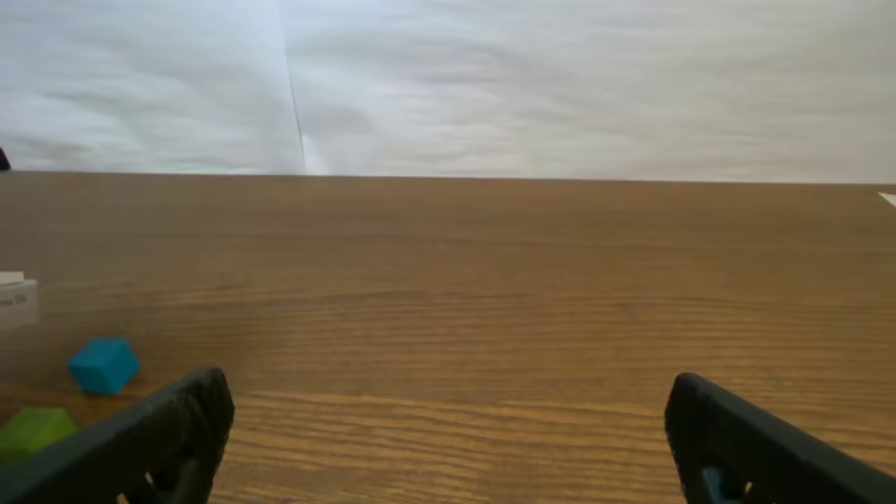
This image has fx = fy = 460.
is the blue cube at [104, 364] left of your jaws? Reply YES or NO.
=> YES.
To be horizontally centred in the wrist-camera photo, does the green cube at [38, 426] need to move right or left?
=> right
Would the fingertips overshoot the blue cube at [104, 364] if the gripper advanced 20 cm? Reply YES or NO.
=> YES.
